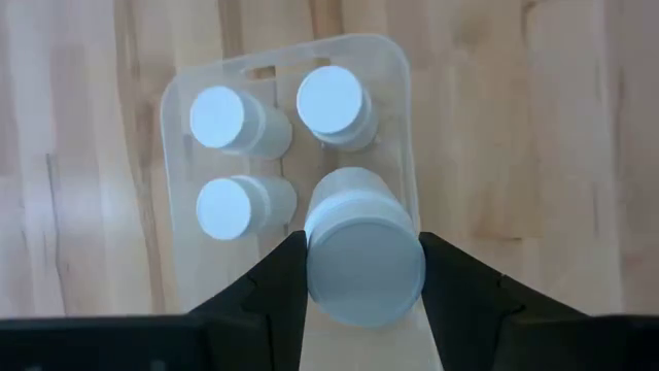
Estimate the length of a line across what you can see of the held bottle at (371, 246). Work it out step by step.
Real size ≈ 3.2 cm
Edges: (308, 249), (420, 244)
Size in the image = sqrt((420 - 308)^2 + (249 - 244)^2) = 112 px
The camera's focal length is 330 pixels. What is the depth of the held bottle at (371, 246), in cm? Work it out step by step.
Distance = focal length * real size / size in the image = 330 * 3.2 / 112 = 9.4 cm
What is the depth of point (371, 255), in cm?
9.3
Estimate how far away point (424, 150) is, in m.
0.241
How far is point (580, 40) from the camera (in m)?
0.218
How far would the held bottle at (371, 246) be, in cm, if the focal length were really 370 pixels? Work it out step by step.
Distance = focal length * real size / size in the image = 370 * 3.2 / 112 = 10.6 cm
